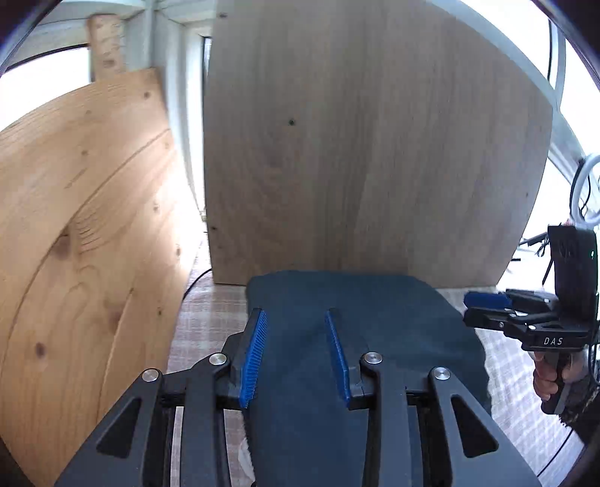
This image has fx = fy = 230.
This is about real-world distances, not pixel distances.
* **pixel [440, 95] to pixel [133, 317] dist:** 37.3 centimetres
* **distance from camera to pixel [269, 61]:** 14.5 centimetres
* **pixel [210, 169] compared to pixel [185, 131], nearer:** pixel [210, 169]
* **true distance pixel [210, 169] to pixel [185, 131]:** 10.2 centimetres
